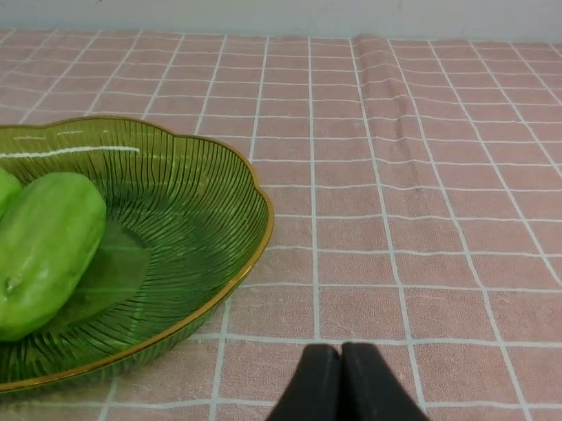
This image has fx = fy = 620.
1. How far does the camera sit from the surface at (414, 131)? A rough figure will do. Use a full sentence.
In this image, the depth of the surface at (414, 131) is roughly 53 centimeters.
2. Estimate the distance between the camera and the surface at (549, 104). A rough figure will do. Use a full sentence.
The camera sees the surface at (549, 104) at a depth of 58 centimeters.
3. what depth is the surface at (274, 101) at
A rough figure will do. Use a full sentence.
The range from the camera to the surface at (274, 101) is 58 centimeters.
4. depth of the surface at (354, 297)
A rough figure will do. Use a full sentence.
Along the camera's viewing axis, the surface at (354, 297) is 35 centimeters out.
5. Checking: how far is the surface at (442, 323) from the surface at (354, 297)? A rough figure will do. Use a full sentence.
Measured in 3D, the distance from the surface at (442, 323) to the surface at (354, 297) is 5 centimeters.
6. From where the camera stands, is the surface at (308, 395) or the surface at (153, 372) closer? Use a full sentence.
Between the surface at (308, 395) and the surface at (153, 372), the lens is nearest to the surface at (308, 395).
